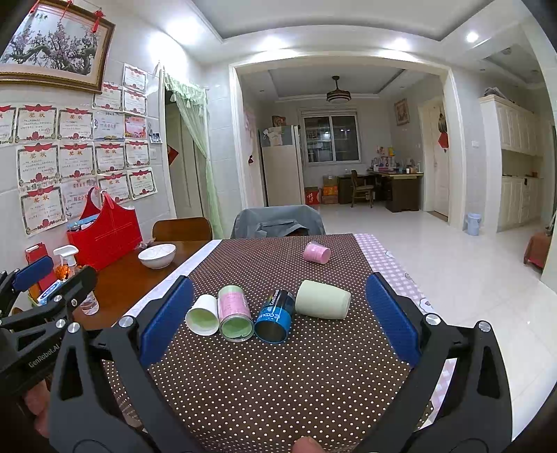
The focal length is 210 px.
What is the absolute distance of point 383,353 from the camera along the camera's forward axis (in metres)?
0.288

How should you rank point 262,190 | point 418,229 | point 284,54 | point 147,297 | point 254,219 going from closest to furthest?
point 147,297 < point 254,219 < point 284,54 < point 418,229 < point 262,190

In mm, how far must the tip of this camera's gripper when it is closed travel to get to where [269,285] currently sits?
478

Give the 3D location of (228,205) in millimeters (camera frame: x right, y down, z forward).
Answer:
(-626, -128, 2595)

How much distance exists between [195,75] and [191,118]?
2.188ft

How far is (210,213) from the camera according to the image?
257.7 cm

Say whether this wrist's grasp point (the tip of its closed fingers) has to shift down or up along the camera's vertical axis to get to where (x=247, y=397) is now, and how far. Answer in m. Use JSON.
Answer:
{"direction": "down", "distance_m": 0.243}

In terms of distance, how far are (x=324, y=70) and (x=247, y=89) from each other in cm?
138.6

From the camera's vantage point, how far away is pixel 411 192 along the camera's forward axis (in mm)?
3526

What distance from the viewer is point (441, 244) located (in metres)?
2.090

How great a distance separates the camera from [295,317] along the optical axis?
43.6cm

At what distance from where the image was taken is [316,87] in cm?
393.6

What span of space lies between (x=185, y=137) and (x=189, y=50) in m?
1.109

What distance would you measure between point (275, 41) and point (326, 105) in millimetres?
3059

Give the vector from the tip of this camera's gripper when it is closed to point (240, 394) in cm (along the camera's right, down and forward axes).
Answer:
(-6.2, 24.2, 11.5)

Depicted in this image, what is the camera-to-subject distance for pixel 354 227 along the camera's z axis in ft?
10.263

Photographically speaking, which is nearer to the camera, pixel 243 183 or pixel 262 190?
pixel 243 183

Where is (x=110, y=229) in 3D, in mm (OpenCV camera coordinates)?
(-807, 67, 793)

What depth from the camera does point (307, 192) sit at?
4997mm

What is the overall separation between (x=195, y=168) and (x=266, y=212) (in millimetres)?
1644

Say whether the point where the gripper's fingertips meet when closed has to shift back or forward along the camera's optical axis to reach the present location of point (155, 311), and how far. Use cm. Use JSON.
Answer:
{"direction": "back", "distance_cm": 5.4}

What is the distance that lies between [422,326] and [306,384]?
0.977ft

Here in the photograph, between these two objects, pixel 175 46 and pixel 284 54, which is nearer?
pixel 175 46

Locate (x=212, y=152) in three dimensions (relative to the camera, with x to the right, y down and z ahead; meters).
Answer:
(-0.815, -0.774, 2.470)

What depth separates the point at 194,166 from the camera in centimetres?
242.7

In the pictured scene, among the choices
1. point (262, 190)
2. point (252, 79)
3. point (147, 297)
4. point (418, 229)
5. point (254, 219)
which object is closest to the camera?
point (147, 297)
